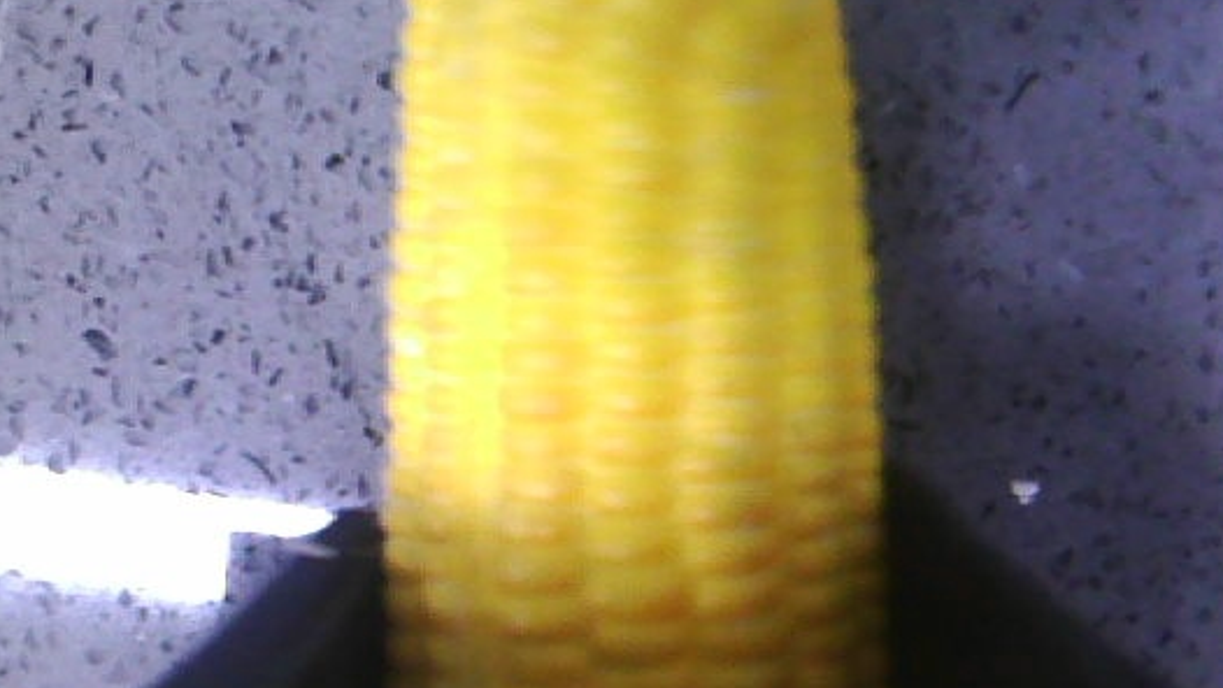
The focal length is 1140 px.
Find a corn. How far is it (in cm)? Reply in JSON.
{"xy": [635, 435], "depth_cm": 8.8}
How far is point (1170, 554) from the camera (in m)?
0.142
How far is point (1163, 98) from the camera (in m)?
0.143
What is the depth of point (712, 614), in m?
0.088
